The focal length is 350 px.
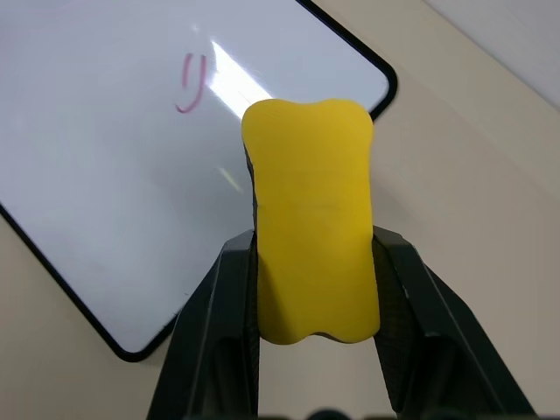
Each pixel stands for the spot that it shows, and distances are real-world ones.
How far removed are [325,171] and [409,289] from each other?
3.7 centimetres

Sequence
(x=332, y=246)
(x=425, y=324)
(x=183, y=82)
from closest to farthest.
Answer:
(x=425, y=324)
(x=332, y=246)
(x=183, y=82)

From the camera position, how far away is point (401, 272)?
0.073 meters

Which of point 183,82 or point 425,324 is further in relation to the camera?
point 183,82

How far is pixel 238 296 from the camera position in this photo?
0.222ft

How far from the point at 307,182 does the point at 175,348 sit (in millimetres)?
50

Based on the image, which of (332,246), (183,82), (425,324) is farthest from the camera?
(183,82)

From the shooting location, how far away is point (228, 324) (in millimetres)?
63

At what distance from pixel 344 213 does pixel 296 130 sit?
0.026 metres

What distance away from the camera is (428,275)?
72 mm

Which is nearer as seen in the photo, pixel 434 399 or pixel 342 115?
pixel 434 399

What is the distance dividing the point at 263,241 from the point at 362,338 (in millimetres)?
33

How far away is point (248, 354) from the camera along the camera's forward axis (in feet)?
0.210

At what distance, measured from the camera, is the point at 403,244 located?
0.271 feet

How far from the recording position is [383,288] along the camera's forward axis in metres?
0.080

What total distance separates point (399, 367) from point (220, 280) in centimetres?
4.0

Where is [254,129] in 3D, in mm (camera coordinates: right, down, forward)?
(-6, -22, 96)

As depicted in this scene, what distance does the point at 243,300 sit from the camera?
67 mm

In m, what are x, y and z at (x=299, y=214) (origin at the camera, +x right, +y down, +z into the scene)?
(0.006, 0.001, 0.088)

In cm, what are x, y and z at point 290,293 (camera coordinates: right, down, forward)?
(0.4, 2.0, 8.3)

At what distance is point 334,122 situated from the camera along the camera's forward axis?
0.318 feet
